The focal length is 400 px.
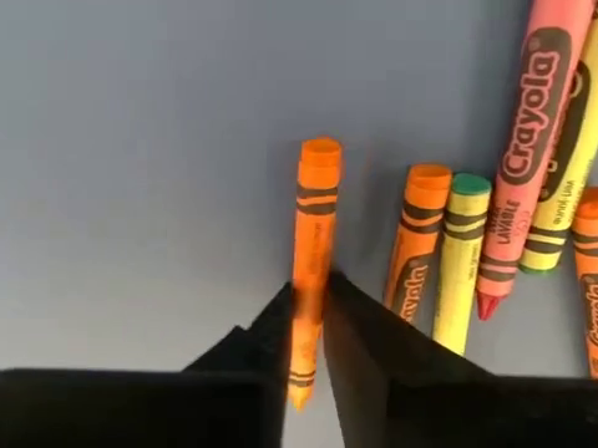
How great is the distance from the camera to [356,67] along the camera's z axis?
3.12 inches

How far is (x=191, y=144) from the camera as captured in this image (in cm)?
8.8

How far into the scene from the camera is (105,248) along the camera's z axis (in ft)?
0.34

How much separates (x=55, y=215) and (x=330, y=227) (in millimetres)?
70

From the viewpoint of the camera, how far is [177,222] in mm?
99

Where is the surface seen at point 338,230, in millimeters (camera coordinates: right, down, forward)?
(9, 2, 100)

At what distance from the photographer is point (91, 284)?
111 millimetres

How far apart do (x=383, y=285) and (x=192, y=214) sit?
0.175 feet

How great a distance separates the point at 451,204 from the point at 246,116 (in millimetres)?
50

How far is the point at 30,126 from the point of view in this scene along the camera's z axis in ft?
0.28

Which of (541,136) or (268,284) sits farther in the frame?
(268,284)

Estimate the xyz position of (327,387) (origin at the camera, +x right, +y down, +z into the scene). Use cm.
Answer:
(0.9, 5.4, 13.3)

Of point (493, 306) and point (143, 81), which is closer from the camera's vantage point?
point (143, 81)

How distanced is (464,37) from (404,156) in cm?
2.5

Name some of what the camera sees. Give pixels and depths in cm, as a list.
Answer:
- single orange paper-wrapped crayon (309, 243): 9.5 cm

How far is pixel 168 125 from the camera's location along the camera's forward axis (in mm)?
86

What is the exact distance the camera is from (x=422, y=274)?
103mm

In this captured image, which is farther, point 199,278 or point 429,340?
point 199,278
